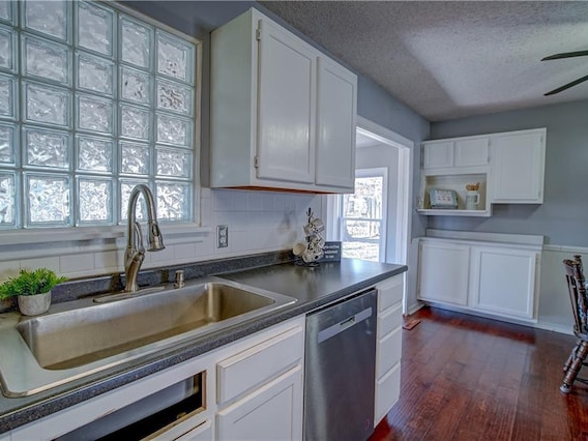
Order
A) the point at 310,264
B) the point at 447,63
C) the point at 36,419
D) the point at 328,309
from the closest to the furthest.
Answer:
the point at 36,419
the point at 328,309
the point at 310,264
the point at 447,63

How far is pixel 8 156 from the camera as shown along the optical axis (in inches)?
42.3

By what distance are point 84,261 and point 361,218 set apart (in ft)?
13.6

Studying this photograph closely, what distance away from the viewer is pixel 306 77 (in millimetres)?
1701

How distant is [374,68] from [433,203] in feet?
6.46

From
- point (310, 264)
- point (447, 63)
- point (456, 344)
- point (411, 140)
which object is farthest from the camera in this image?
point (411, 140)

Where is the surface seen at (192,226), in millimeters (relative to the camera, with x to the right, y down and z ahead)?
(-517, 29, 1591)

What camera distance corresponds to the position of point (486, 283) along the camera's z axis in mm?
3547

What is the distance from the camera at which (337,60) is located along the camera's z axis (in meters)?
2.51

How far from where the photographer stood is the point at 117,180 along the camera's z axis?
1358 mm

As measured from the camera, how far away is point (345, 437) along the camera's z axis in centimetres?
149

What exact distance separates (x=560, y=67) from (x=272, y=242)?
105 inches

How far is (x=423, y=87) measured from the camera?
3.03 metres

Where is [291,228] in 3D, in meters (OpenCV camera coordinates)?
(-0.02, 0.05, 2.18)

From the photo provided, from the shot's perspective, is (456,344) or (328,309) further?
(456,344)

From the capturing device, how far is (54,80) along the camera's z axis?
1159 millimetres

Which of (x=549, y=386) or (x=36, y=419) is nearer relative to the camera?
(x=36, y=419)

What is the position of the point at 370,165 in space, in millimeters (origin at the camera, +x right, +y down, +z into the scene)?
(1151, -843, 4853)

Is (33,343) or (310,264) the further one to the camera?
(310,264)

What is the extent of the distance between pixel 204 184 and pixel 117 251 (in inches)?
21.0

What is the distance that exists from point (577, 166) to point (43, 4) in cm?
444

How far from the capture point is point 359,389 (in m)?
1.57

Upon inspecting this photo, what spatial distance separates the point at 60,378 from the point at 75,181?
2.76 feet
